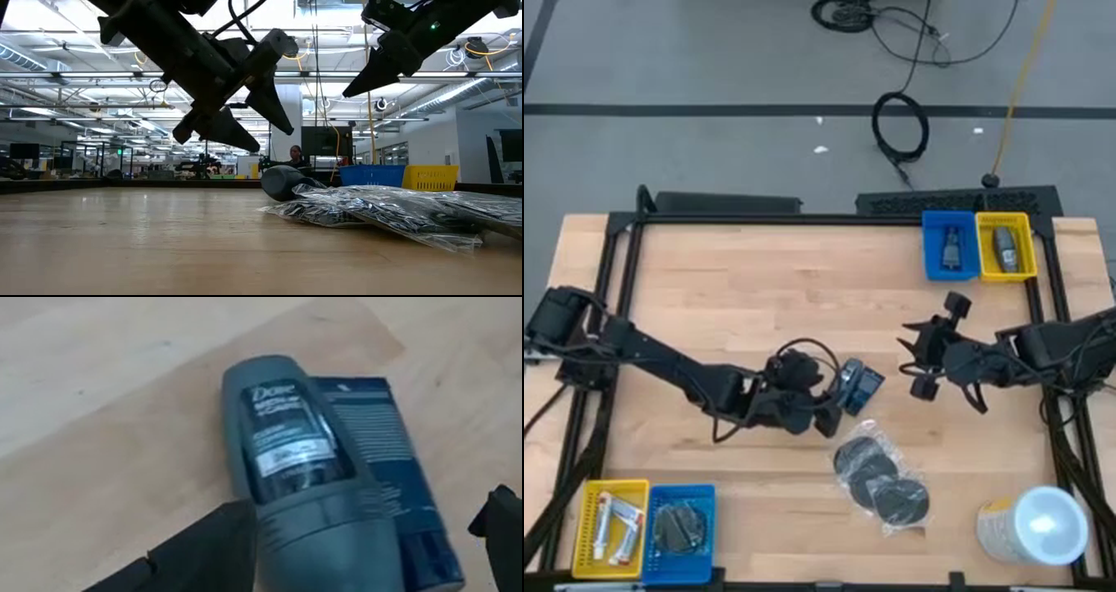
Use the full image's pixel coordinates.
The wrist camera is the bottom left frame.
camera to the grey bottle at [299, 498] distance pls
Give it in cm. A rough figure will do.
The grey bottle at [299, 498] sits 14 cm from the camera.
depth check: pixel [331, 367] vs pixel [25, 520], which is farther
Of the pair pixel [331, 367] and pixel [25, 520], the one farther out is pixel [331, 367].
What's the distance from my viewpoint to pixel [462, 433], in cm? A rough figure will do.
The camera sees pixel [462, 433] at a depth of 22 cm.
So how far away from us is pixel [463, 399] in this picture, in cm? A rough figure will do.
The camera depth at pixel [463, 399] is 23 cm.
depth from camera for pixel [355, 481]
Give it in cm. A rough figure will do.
The range from the camera to pixel [355, 481] is 15 cm.
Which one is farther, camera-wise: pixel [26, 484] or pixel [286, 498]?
Out of pixel [26, 484] and pixel [286, 498], the one further from the camera is pixel [26, 484].
